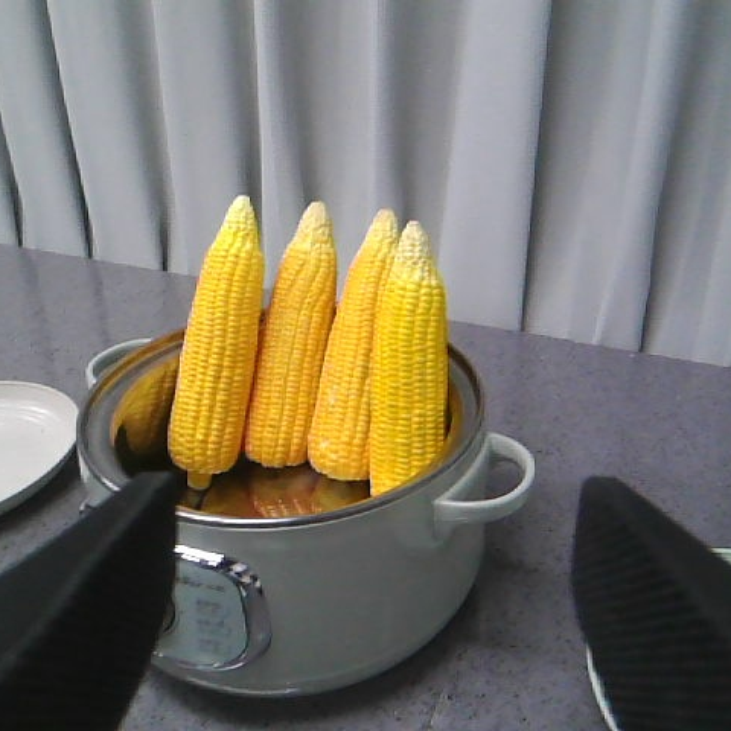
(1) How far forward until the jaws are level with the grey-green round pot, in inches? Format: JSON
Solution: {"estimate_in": 7.7}
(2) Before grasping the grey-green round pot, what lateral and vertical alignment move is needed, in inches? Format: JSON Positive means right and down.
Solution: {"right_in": -1.5, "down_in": 7.1}
